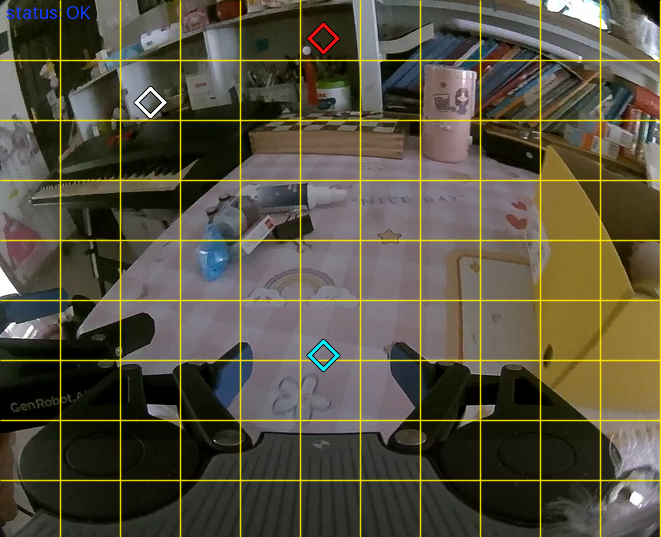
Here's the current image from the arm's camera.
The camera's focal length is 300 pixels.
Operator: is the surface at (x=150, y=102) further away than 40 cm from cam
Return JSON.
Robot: {"result": true}
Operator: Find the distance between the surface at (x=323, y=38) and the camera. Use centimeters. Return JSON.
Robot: {"result_cm": 69.3}
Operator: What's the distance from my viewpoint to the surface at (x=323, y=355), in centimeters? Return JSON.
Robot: {"result_cm": 23.0}
